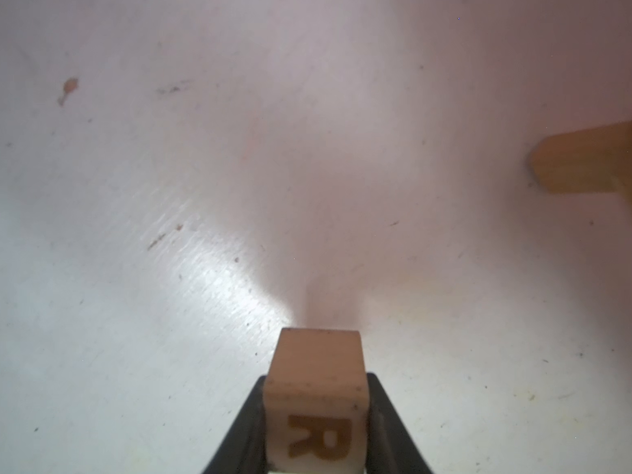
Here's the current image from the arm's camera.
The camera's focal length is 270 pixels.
Is the point at (x=182, y=37) further away from the camera than the point at (x=412, y=383)? Return JSON.
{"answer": false}

Is the point at (x=611, y=228) in excess of 20 centimetres from the lens? Return JSON.
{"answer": false}

Which object lies further away from the lens, the point at (x=490, y=79) or the point at (x=421, y=395)? Return JSON.
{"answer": "point at (x=421, y=395)"}

what is distance between the point at (x=611, y=228) and the point at (x=421, y=395)
I need it in cm. Return JSON.
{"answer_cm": 11.2}

How far back from the lens is the point at (x=494, y=143)? I need it in cm. Return JSON.
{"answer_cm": 10.5}

Determine whether the point at (x=427, y=283) is positioned at a distance of less than 20 centimetres from the camera. Return JSON.
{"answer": true}

Quick check: how far is the point at (x=427, y=283) from the point at (x=494, y=143)? I need it in cm. Return JSON.
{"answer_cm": 5.9}

